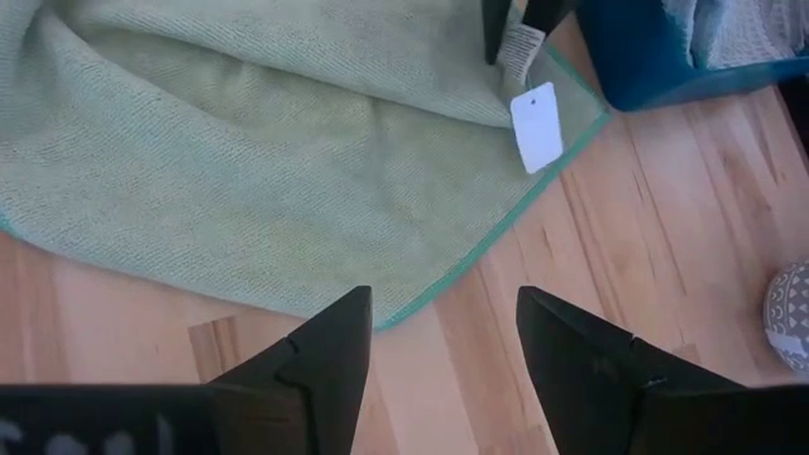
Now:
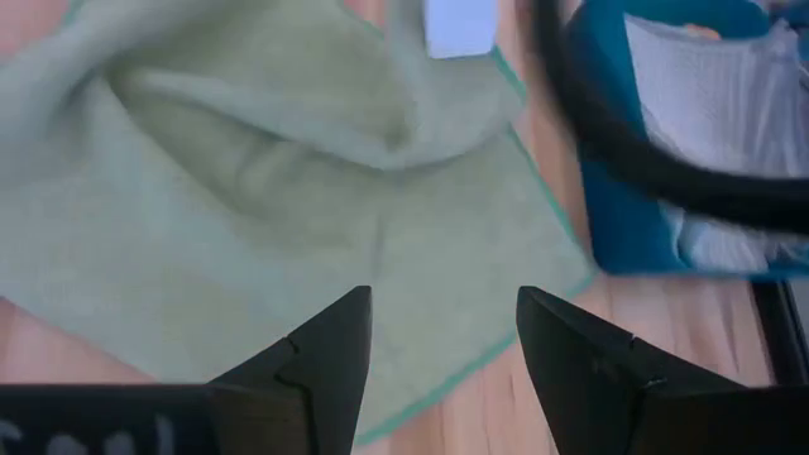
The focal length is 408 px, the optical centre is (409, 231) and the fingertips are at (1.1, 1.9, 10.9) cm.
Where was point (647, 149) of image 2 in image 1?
out of view
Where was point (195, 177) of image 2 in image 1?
[177, 102]
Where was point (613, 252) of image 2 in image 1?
[624, 87]
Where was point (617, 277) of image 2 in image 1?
[633, 113]
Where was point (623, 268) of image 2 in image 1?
[637, 101]
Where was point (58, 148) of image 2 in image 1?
[34, 91]
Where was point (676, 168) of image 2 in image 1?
out of view
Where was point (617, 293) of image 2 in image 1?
[637, 131]
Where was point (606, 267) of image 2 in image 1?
[620, 106]
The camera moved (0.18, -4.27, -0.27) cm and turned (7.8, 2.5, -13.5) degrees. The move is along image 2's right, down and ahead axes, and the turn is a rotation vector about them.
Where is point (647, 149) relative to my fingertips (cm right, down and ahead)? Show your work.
Match in image 1: out of view, so can't triangulate
Depth ≈ 28.4 cm
Right of the camera ≈ 16.8 cm
Down from the camera ≈ -5.7 cm
Offset = (right, down, depth) - fingertips = (16.8, -5.7, 28.4) - (1.1, 1.9, 10.9) = (15.7, -7.6, 17.5) cm
Would closing now pinch that exact spot? no
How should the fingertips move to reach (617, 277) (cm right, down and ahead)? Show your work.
Match in image 1: (633, 113)
Lens distortion: small
Corrected for the turn = (633, 113) rotated by (-7.8, -2.5, 13.5) degrees = (620, 223)
Parallax in y = 223 - 277 = -54 px
Pixels from centre = 223 - 231 = -8 px
Depth = (focal length × move down - pixels from centre × move ahead) / parallax = (408 × (-4.27) - (-8) × (-0.27)) / (-54) = (-1742.16 - 2.16) / (-54) = -1744.32 / (-54) = 32.3 cm
Right of the camera ≈ 16.7 cm
Down from the camera ≈ 3.7 cm
Offset = (right, down, depth) - fingertips = (16.7, 3.7, 32.3) - (1.1, 1.9, 10.9) = (15.6, 1.8, 21.4) cm
Would closing now pinch that exact spot? no
